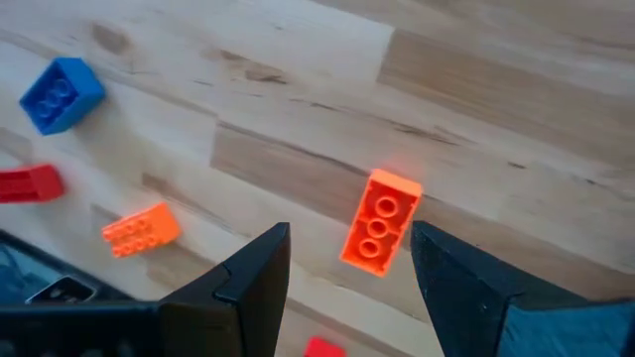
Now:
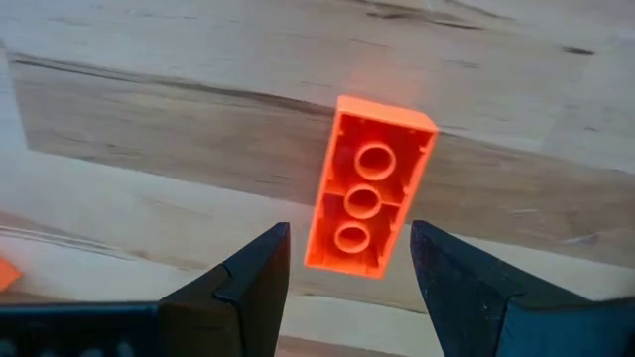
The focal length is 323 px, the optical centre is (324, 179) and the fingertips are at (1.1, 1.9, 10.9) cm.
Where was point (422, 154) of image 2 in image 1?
[411, 207]
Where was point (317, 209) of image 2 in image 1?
[352, 228]
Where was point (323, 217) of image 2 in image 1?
[355, 233]
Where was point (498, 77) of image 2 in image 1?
[468, 172]
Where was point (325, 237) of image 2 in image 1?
[354, 245]
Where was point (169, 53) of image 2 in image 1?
[294, 132]
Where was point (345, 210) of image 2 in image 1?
[367, 231]
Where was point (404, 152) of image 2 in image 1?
[402, 205]
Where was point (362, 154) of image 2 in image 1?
[380, 201]
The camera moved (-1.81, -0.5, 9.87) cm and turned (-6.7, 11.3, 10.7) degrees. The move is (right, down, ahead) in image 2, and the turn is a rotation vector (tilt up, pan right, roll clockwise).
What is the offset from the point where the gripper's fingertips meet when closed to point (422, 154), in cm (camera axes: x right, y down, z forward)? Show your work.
Same point in image 1: (411, 207)
Lens distortion: small
With the camera's turn undone = (411, 207) rotated by (6.7, -11.3, -10.7) degrees = (346, 159)
Parallax in x = 346 - 422 = -76 px
Pixels from centre = 346 - 324 = 22 px
Depth = (focal length * move right - pixels from centre * move ahead) / parallax = (323 * (-1.81) - 22 * 9.87) / (-76) = (-584.63 - 217.14) / (-76) = -801.77 / (-76) = 10.5 cm
Right of the camera = (x - centre x) * depth / focal length = (422 - 324) * 10.5 / 323 = 3.2 cm
Down from the camera = (y - centre y) * depth / focal length = (154 - 179) * 10.5 / 323 = -0.8 cm
From the fingertips = (right, down, depth) - fingertips = (3.2, -0.8, 10.5) - (1.1, 1.9, 10.9) = (2.1, -2.7, -0.4) cm
Would the fingertips close on that exact spot? no
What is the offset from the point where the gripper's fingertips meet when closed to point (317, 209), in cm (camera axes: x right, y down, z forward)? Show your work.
Same point in image 1: (352, 228)
Lens distortion: small
With the camera's turn undone = (352, 228) rotated by (6.7, -11.3, -10.7) degrees = (293, 190)
Parallax in x = 293 - 317 = -24 px
Pixels from centre = 293 - 324 = -31 px
Depth = (focal length * move right - pixels from centre * move ahead) / parallax = (323 * (-1.81) - (-31) * 9.87) / (-24) = (-584.63 - (-305.97)) / (-24) = -278.66 / (-24) = 11.6 cm
Right of the camera = (x - centre x) * depth / focal length = (317 - 324) * 11.6 / 323 = -0.3 cm
Down from the camera = (y - centre y) * depth / focal length = (209 - 179) * 11.6 / 323 = 1.1 cm
From the fingertips = (right, down, depth) - fingertips = (-0.3, 1.1, 11.6) - (1.1, 1.9, 10.9) = (-1.4, -0.8, 0.7) cm
Would the fingertips close on that exact spot? maybe
